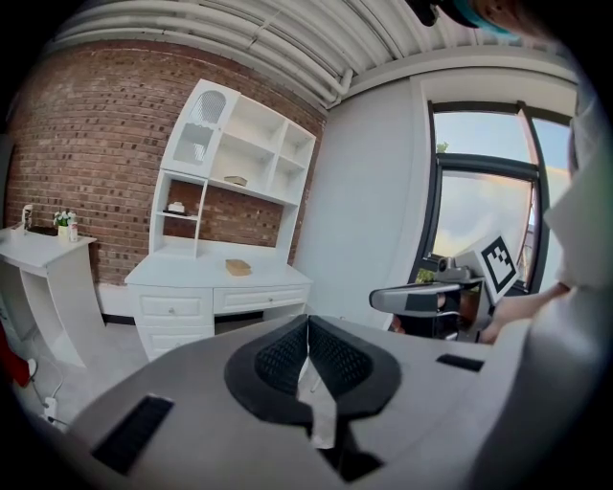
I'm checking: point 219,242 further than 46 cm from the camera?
Yes
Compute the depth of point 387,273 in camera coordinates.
92.9 cm
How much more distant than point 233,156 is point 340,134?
37.8 cm
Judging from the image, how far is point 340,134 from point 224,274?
177.1 cm
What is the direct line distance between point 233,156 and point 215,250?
79.2 cm
